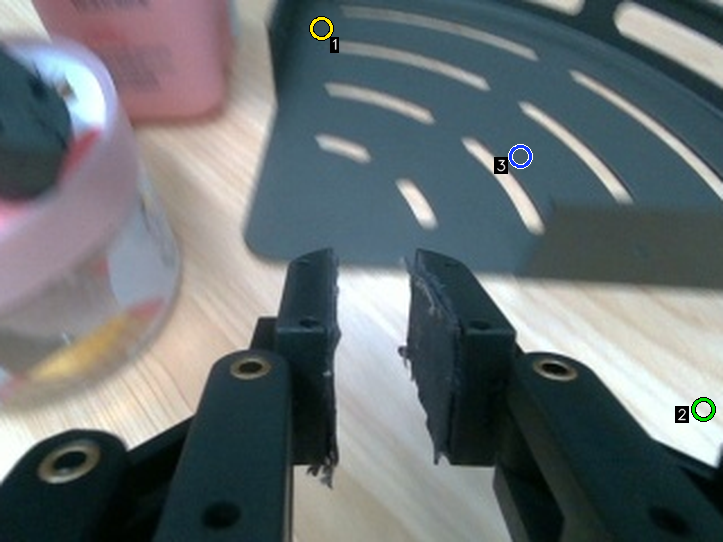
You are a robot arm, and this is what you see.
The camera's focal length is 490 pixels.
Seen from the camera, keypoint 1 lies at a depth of 11 inches.
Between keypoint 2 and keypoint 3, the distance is 5 inches.
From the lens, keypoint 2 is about 6 inches away.
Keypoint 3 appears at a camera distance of 9 inches.
